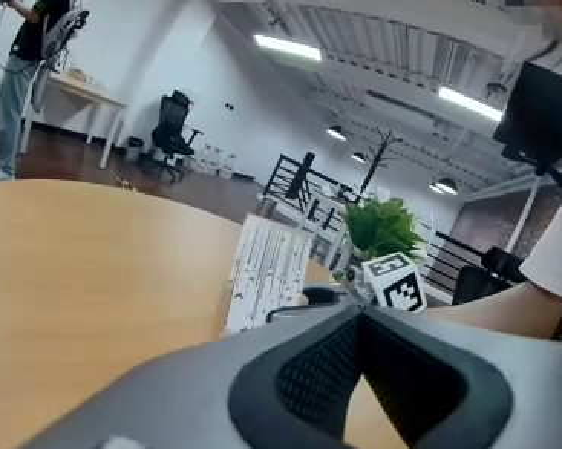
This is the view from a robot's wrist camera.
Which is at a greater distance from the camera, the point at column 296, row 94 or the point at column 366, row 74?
The point at column 296, row 94.
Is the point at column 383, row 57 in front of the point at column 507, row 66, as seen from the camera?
No.
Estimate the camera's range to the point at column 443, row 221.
3.99 m.
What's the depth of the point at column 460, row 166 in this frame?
3.51 m.
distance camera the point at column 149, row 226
0.58 m.
